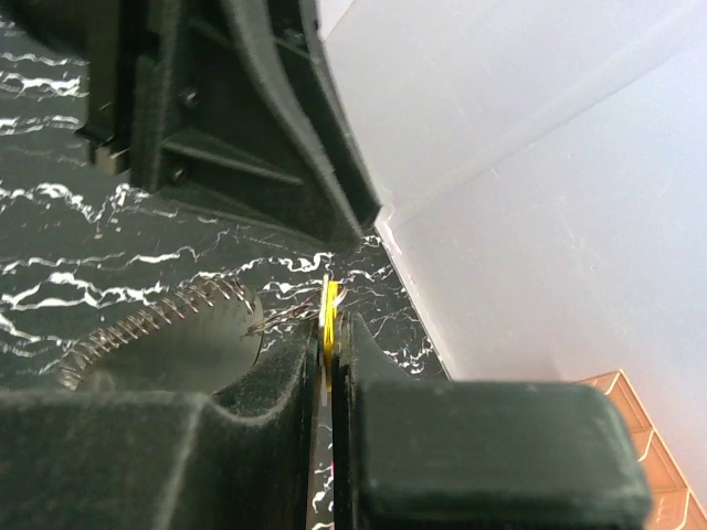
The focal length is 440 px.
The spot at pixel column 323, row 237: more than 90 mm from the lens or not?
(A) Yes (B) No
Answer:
(A) Yes
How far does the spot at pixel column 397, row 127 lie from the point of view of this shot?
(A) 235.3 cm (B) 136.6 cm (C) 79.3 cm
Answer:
(C) 79.3 cm
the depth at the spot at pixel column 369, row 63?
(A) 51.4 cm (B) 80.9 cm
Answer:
(B) 80.9 cm
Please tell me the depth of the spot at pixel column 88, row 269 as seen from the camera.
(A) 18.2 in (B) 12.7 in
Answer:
(A) 18.2 in
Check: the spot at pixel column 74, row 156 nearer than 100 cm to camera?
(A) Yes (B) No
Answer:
(A) Yes
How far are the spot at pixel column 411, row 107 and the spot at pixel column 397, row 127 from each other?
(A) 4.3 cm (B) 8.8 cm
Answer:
(A) 4.3 cm
